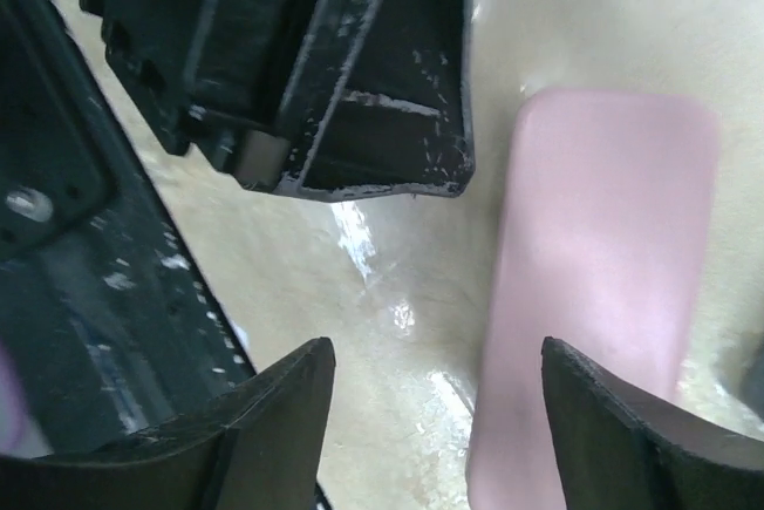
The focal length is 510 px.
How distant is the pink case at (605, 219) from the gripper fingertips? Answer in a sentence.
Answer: The straight-line distance between the gripper tips and the pink case at (605, 219) is 8.1 cm.
